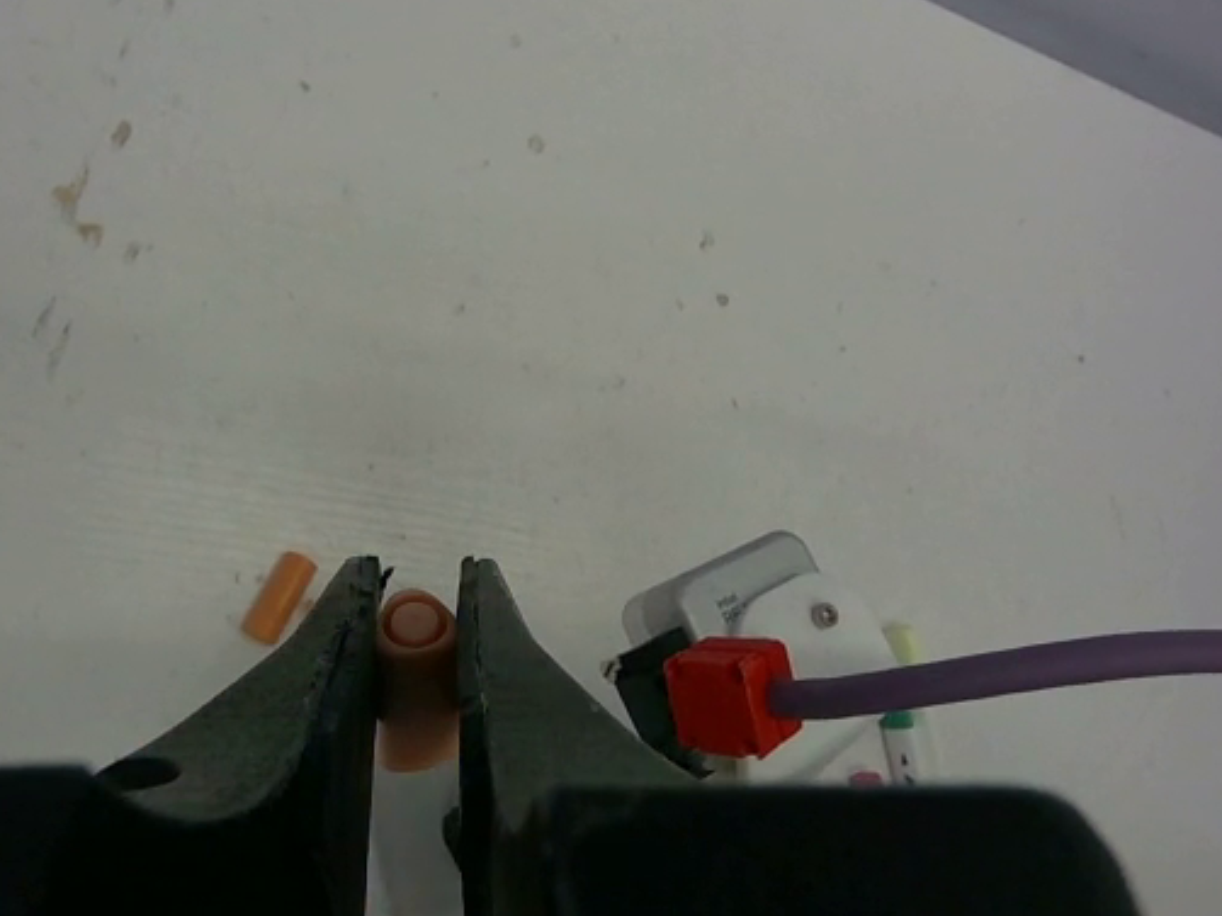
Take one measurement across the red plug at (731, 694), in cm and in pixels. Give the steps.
Physical span ≈ 2.4 cm
Edge pixels: (722, 637), (742, 757)
Span in pixels = √((742 - 722)² + (757 - 637)²) = 122 px
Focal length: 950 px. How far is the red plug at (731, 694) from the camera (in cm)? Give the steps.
Distance = focal length × physical span / span in pixels = 950 × 2.4 / 122 = 18.7 cm
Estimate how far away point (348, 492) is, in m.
0.337
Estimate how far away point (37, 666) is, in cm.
28.7
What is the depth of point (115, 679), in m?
0.295
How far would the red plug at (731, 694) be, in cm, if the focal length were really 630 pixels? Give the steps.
Distance = focal length × physical span / span in pixels = 630 × 2.4 / 122 = 12.4 cm
